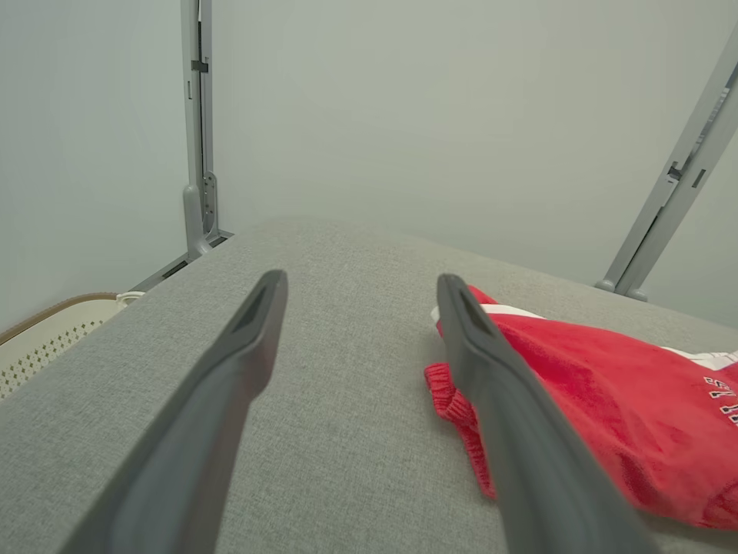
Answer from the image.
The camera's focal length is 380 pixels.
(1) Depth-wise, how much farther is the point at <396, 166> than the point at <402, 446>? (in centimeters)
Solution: 57.7 centimetres
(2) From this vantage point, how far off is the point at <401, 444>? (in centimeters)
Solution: 24.2 centimetres
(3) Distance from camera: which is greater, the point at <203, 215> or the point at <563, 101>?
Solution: The point at <203, 215>
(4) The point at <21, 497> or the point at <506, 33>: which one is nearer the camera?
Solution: The point at <21, 497>
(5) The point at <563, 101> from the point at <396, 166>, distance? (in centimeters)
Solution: 33.5 centimetres
